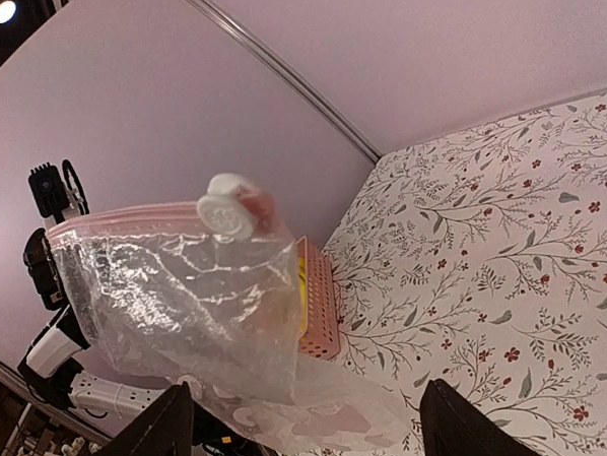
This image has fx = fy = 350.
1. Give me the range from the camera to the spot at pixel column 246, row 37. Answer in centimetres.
81.1 cm
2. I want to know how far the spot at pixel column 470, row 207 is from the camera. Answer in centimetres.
50.3 cm
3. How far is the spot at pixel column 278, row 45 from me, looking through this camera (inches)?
31.5 in
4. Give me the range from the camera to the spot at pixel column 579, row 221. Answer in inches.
12.5 in
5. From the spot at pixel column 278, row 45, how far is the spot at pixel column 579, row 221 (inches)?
30.3 in
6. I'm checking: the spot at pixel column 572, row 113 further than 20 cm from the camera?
yes
